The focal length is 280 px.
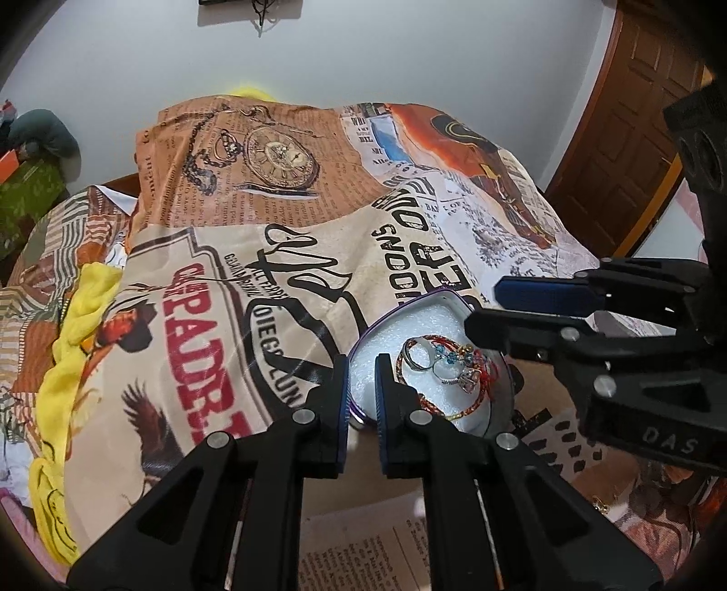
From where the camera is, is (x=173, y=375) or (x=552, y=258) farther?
(x=552, y=258)

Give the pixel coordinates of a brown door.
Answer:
(636, 127)

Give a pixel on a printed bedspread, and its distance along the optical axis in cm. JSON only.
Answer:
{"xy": [281, 218], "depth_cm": 34.0}

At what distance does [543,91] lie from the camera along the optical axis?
112.9cm

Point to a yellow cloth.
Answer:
(82, 327)

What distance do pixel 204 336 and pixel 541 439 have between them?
219 millimetres

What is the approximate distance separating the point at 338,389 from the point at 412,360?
0.073 meters

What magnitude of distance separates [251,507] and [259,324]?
0.137 metres

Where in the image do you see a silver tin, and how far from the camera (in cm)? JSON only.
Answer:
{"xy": [409, 327], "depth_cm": 16.7}

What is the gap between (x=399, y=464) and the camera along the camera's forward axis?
0.066 m

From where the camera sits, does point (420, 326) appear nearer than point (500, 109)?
Yes

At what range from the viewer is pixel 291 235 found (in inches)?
13.01

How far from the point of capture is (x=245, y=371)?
0.155 metres

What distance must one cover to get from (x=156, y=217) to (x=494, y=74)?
64.46 inches

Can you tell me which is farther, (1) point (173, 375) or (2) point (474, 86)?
(2) point (474, 86)

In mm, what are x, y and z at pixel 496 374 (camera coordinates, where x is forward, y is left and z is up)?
(151, -80, -49)

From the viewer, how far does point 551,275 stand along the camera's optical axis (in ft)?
0.734

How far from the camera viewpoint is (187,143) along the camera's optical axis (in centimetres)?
28.6

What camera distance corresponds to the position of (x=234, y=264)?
0.272m

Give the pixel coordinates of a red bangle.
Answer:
(454, 409)

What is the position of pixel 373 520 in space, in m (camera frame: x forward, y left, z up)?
(0.116, -0.005, -0.126)

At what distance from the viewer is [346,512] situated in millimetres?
119
